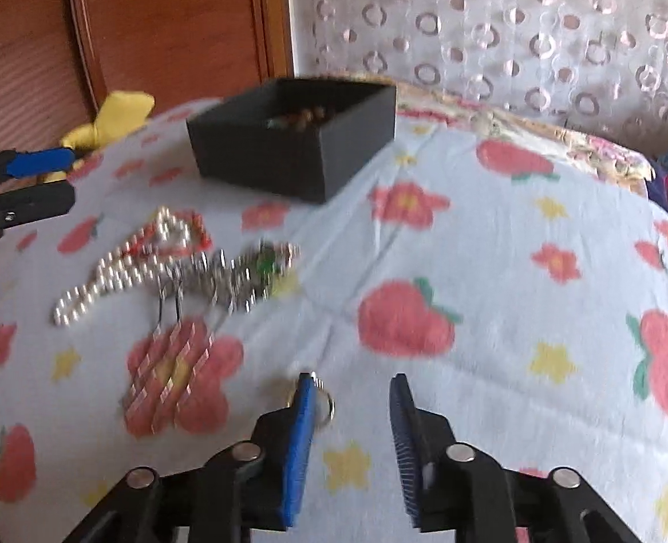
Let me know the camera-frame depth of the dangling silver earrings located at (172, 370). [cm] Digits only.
15.7
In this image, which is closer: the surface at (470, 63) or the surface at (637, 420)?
surface at (637, 420)
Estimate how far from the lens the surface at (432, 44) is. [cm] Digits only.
167.2
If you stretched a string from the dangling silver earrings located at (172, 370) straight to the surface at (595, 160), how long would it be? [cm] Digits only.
123.8
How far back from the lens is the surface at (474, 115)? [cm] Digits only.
109.6
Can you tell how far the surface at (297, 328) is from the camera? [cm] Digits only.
17.1
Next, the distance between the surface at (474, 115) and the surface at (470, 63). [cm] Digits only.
88.0
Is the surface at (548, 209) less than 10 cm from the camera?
no
